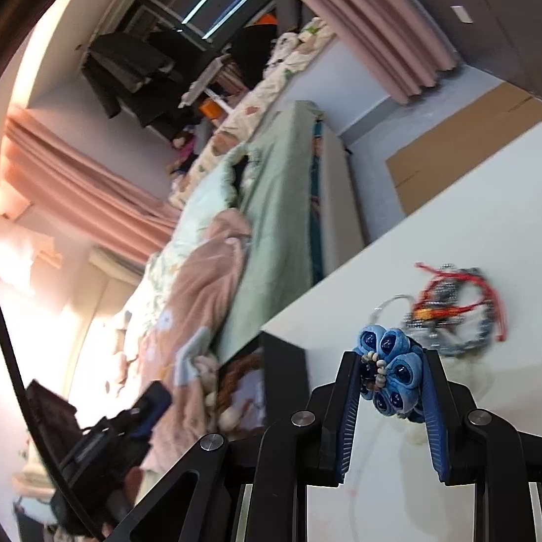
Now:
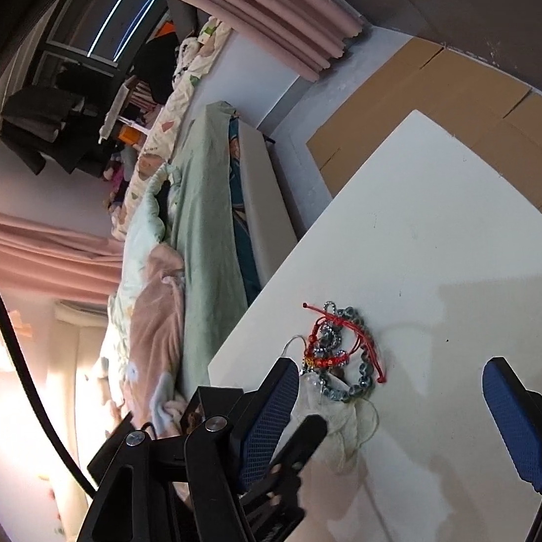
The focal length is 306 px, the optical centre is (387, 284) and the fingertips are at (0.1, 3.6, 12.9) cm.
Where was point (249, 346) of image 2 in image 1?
[315, 316]
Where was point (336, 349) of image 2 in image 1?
[455, 305]
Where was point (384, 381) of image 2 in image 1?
[503, 339]
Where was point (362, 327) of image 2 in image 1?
[488, 284]
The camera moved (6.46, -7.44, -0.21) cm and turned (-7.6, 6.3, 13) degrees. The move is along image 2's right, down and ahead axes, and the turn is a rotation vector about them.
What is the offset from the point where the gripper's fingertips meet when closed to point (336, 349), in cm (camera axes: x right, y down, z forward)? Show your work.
In image 1: (455, 305)
Lens distortion: small
With the camera's turn undone = (455, 305) rotated by (7.6, -6.3, -13) degrees = (419, 253)
Shift in y = 253 - 349 = -96 px
Pixels from centre = 253 - 284 = -31 px
Depth = (focal length · move down - pixels from centre · move ahead) / shift = (306 · (-7.44) - (-31) · (-0.21)) / (-96) = (-2276.64 - 6.51) / (-96) = -2283.15 / (-96) = 23.8 cm
Right of the camera ≈ -4.1 cm
Down from the camera ≈ 5.3 cm
From the fingertips = (right, down, depth) - fingertips = (-4.1, 5.3, 23.8) - (0.1, 3.6, 12.9) = (-4.2, 1.7, 10.9) cm
Between the fingers? no
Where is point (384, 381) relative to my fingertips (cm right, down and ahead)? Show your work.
In image 1: (503, 339)
Lens distortion: small
With the camera's turn undone = (503, 339) rotated by (7.6, -6.3, -13) degrees = (470, 274)
Shift in y = 274 - 381 = -107 px
Pixels from centre = 274 - 284 = -10 px
Depth = (focal length · move down - pixels from centre · move ahead) / shift = (306 · (-7.44) - (-10) · (-0.21)) / (-107) = (-2276.64 - 2.1) / (-107) = -2278.74 / (-107) = 21.3 cm
Right of the camera ≈ -0.3 cm
Down from the camera ≈ 7.0 cm
From the fingertips = (right, down, depth) - fingertips = (-0.3, 7.0, 21.3) - (0.1, 3.6, 12.9) = (-0.4, 3.4, 8.4) cm
Between the fingers? no
